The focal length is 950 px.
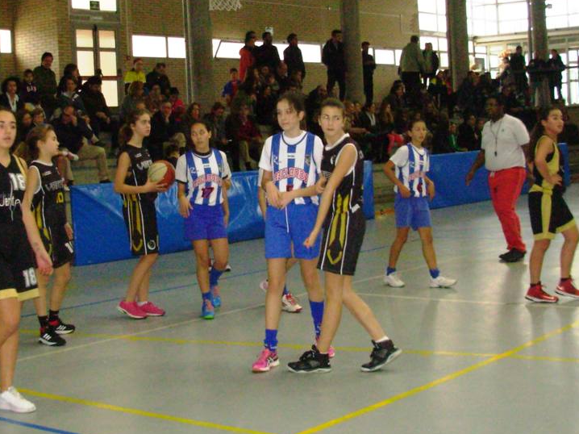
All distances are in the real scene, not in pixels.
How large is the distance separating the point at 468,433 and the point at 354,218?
173cm

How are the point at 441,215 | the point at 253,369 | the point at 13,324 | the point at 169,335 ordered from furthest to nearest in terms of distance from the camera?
the point at 441,215
the point at 169,335
the point at 253,369
the point at 13,324

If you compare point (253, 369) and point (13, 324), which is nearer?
point (13, 324)

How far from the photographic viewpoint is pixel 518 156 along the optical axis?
11.5 meters

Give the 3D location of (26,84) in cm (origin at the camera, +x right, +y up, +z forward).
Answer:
(-474, 238, 1677)

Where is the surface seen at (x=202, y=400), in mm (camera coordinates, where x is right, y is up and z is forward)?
(-535, -1127, 5871)

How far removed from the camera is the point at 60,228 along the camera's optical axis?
800 cm

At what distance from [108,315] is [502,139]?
17.5ft

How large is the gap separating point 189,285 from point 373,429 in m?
5.95

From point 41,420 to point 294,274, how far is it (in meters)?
5.91

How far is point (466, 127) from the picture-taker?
23726 mm

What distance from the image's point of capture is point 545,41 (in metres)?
32.8

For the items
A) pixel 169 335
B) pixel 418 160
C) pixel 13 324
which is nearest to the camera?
pixel 13 324

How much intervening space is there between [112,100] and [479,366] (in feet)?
67.8

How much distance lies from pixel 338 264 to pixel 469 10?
38886 mm

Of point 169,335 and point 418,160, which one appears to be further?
point 418,160

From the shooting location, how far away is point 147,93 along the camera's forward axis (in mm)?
18386

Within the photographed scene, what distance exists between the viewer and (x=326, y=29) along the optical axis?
3387 cm

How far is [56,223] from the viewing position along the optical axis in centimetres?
798

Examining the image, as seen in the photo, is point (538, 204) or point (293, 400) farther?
point (538, 204)

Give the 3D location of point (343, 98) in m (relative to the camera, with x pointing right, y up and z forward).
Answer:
(1.32, 2.94, 23.48)

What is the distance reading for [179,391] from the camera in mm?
6103

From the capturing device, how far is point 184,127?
1679cm
